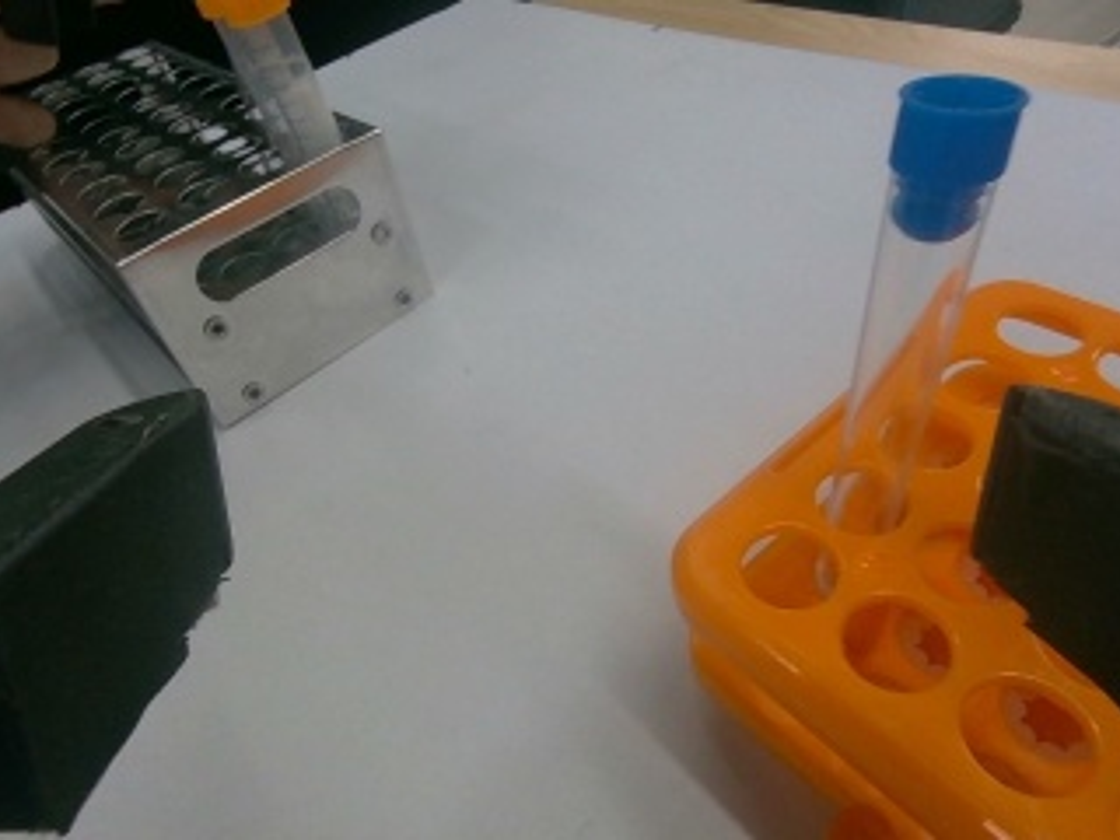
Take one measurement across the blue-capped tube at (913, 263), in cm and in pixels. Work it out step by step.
Real size ≈ 8.1 cm
Endpoints: (837, 518), (969, 79)
Size in the image = √((969 − 837)² + (518 − 79)²) = 458 px
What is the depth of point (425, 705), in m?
0.192
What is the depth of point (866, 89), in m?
0.376
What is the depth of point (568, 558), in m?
0.215
